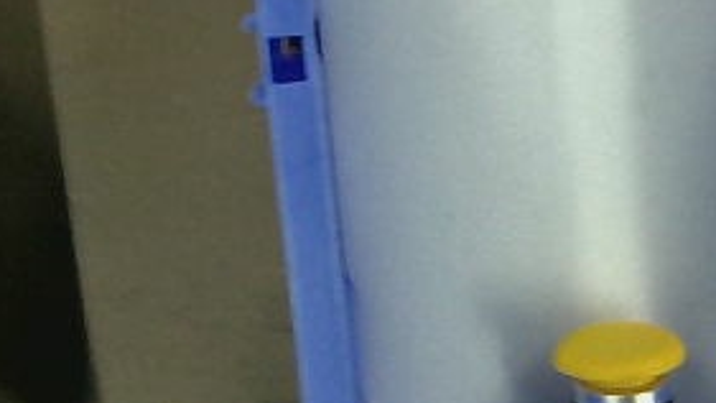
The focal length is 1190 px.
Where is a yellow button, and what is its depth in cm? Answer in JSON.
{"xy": [615, 358], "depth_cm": 35.6}
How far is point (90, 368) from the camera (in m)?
0.41
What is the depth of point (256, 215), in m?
0.40
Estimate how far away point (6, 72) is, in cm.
39.8
